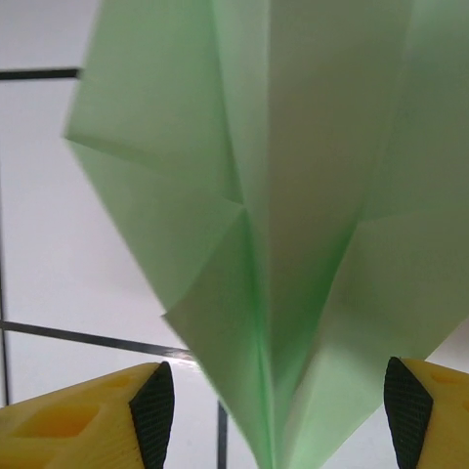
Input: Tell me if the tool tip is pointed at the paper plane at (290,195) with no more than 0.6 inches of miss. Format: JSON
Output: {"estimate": false}
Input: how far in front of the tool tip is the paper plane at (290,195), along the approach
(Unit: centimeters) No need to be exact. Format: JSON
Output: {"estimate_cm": 4}
